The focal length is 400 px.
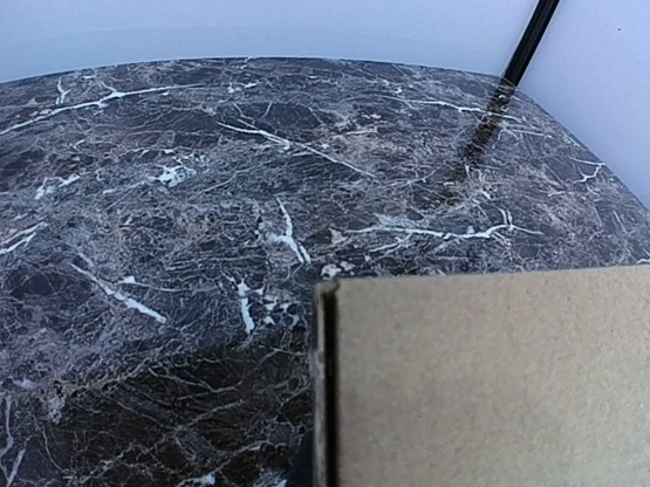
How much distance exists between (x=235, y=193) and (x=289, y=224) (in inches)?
2.11

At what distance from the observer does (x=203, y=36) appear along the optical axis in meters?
0.492

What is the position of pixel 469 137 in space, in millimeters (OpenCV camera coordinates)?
(193, -141, 502)

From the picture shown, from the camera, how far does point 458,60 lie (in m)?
0.722

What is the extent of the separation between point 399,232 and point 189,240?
17.5 centimetres

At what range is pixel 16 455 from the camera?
15.5cm

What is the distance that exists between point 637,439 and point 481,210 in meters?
0.377

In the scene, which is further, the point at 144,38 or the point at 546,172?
the point at 546,172

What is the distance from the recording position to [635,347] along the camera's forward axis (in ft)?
0.163

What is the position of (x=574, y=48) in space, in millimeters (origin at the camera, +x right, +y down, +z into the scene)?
(523, -407, 661)

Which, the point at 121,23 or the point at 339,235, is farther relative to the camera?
the point at 121,23

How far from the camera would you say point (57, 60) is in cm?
41.4

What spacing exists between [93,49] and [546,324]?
573 millimetres

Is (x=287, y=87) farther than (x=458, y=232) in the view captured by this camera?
Yes

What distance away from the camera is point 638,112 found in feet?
1.872

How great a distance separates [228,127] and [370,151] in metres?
0.150

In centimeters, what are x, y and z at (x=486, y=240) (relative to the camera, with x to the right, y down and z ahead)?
(15.4, -0.2, 36.4)

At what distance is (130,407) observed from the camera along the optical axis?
0.196 metres

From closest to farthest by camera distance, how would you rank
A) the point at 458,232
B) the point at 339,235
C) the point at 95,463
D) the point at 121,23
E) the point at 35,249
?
the point at 95,463 < the point at 35,249 < the point at 339,235 < the point at 458,232 < the point at 121,23

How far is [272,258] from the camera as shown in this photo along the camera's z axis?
0.292 metres

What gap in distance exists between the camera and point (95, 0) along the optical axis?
1.260 ft

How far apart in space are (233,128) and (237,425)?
289mm

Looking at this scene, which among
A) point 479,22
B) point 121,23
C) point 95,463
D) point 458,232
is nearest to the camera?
point 95,463
